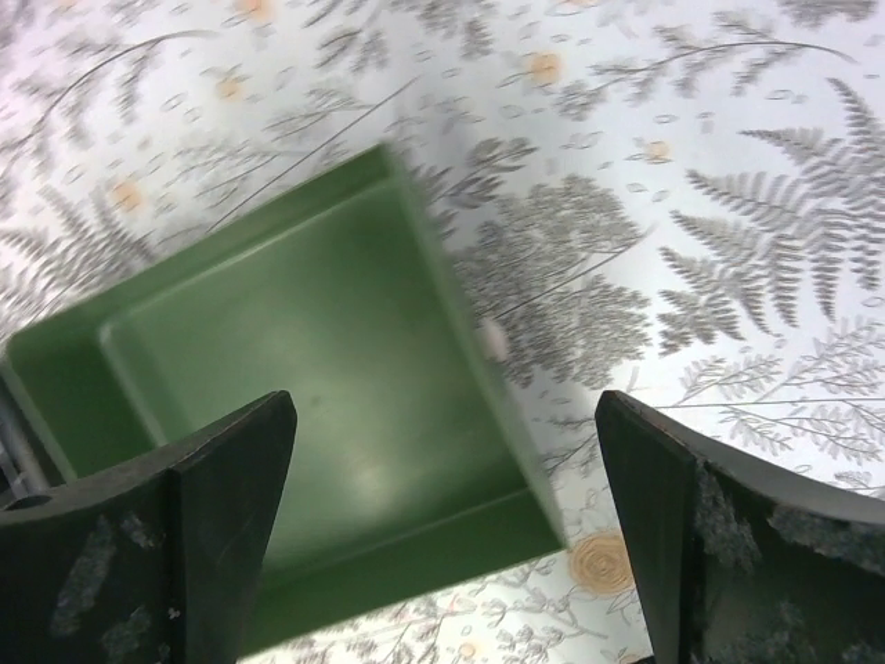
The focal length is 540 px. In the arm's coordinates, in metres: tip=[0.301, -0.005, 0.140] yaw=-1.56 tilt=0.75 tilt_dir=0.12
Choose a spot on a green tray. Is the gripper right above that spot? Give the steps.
Green tray: at (324, 298)
Spot straight below the gripper: (469, 344)
Error right in the image ≈ -0.075 m
Error up in the image ≈ 0.024 m
Image right, in the arm's axes = (cos(yaw), sin(yaw)) = (cos(-1.56), sin(-1.56)) = (0.011, -1.000)
Image up, in the arm's axes = (-sin(yaw), cos(yaw)) = (1.000, 0.011)
Move = error right · image right + error up · image up = -0.075 · (0.011, -1.000) + 0.024 · (1.000, 0.011) = (0.023, 0.075) m
New position = tip + move = (0.301, -0.005) + (0.023, 0.075) = (0.324, 0.070) m
Distance to move = √(0.023² + 0.075²) = 0.078 m
Lined up (within 0.02 m)? 0.078 ≥ 0.02, so no
